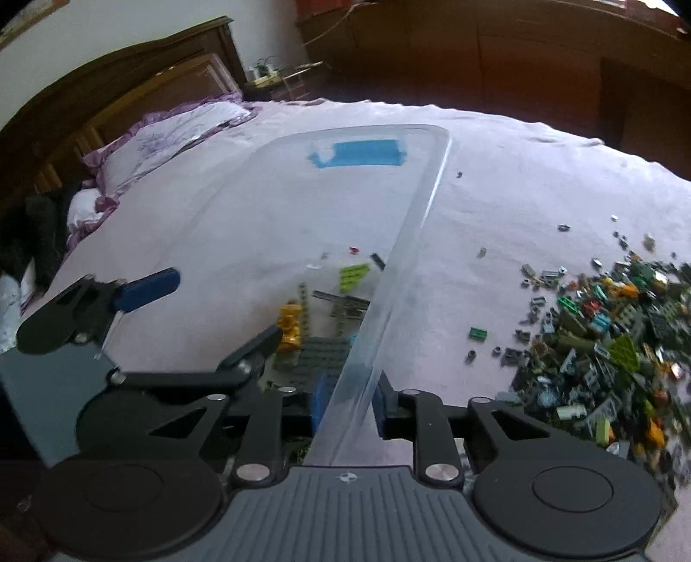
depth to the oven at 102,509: not in the image
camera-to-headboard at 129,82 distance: 96.2 centimeters
